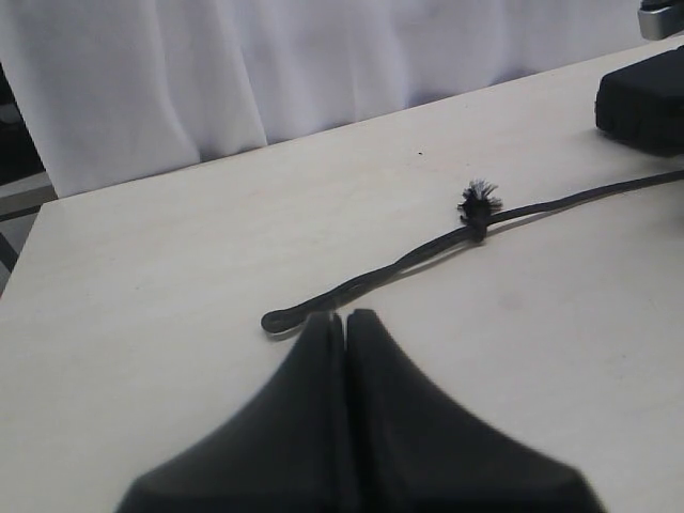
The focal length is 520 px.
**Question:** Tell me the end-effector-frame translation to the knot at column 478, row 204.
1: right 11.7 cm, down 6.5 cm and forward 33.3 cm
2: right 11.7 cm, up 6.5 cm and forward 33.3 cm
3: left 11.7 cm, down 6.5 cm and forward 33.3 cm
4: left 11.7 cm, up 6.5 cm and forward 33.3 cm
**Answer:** 1

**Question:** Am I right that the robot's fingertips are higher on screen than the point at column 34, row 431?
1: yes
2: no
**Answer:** 1

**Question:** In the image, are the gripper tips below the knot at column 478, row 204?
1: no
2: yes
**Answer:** 2

